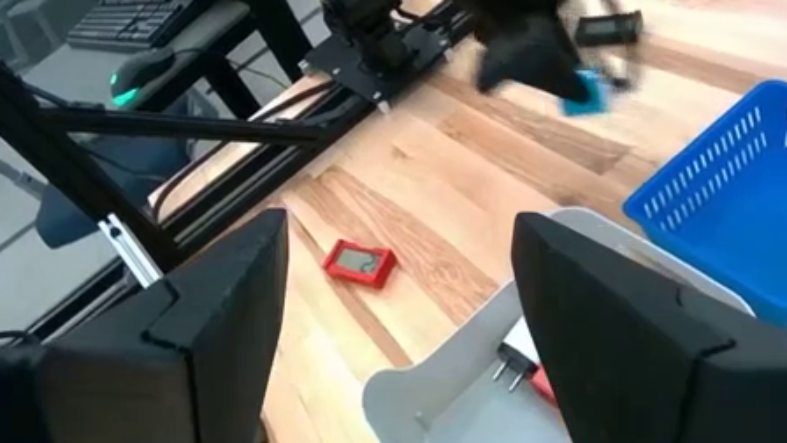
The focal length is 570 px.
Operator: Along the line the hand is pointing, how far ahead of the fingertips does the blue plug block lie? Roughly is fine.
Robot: 332 mm
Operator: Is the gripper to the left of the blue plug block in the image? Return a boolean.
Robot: true
